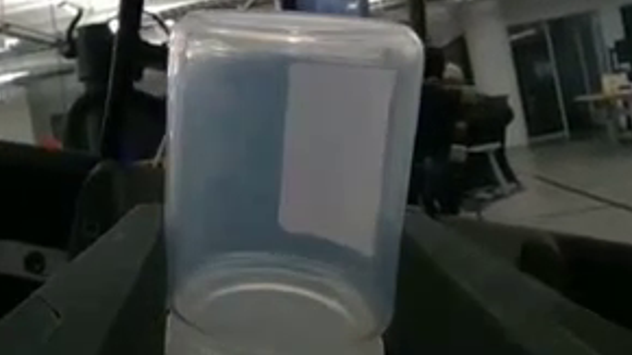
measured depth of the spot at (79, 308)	7.0 centimetres
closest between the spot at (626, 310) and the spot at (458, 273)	the spot at (458, 273)
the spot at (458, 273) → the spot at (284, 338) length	2.6 centimetres
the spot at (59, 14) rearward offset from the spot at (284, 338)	507.8 centimetres
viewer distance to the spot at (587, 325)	7.4 centimetres
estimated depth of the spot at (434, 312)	8.7 centimetres
